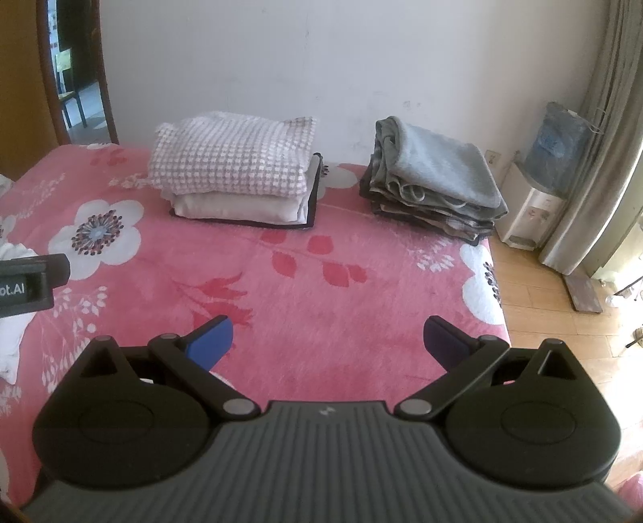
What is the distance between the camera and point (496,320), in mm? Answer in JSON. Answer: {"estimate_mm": 421}
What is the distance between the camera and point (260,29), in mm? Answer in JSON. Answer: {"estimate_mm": 1047}
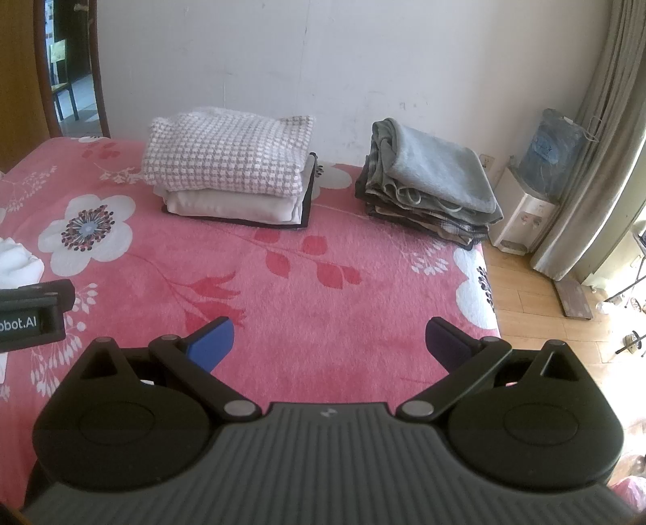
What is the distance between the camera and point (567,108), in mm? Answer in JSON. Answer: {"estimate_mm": 914}
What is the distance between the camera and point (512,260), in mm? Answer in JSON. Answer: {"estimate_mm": 1331}
